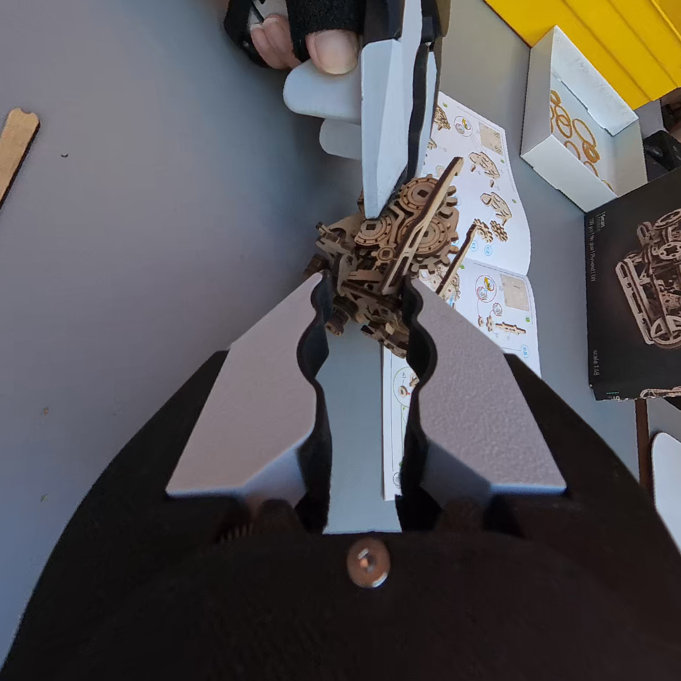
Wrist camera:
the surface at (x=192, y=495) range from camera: 6.8 cm.
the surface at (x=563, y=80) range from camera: 39.0 cm.
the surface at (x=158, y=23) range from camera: 18.6 cm.
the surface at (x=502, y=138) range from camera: 31.1 cm.
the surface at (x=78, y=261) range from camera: 15.4 cm.
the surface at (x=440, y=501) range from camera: 7.7 cm.
